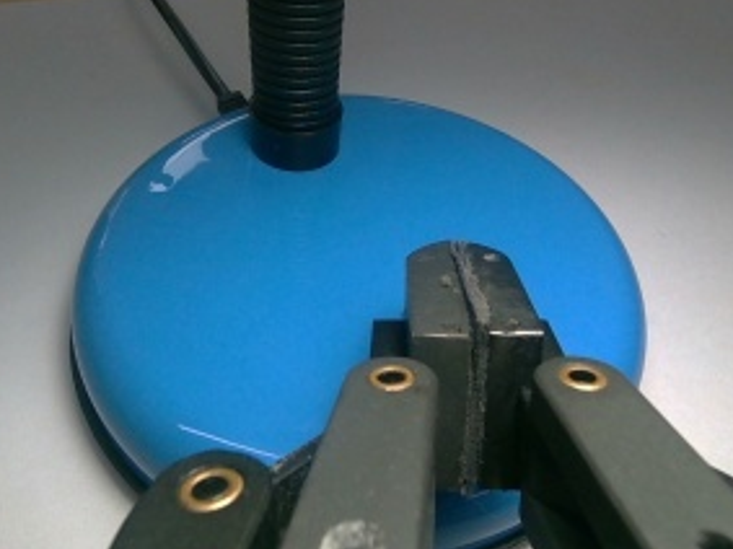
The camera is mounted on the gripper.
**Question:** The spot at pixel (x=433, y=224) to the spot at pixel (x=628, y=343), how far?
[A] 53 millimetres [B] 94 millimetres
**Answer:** A

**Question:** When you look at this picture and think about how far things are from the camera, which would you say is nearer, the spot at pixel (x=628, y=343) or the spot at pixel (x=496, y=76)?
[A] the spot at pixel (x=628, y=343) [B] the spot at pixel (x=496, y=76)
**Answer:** A

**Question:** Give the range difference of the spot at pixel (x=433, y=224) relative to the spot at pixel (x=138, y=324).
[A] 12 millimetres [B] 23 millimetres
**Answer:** B

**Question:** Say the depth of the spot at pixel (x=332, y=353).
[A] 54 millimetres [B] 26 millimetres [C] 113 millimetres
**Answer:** C

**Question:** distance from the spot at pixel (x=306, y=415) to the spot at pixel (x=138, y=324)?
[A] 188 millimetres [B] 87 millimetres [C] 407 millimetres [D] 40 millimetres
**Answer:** D

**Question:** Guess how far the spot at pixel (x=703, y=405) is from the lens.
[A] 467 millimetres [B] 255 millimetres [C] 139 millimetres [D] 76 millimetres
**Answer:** C

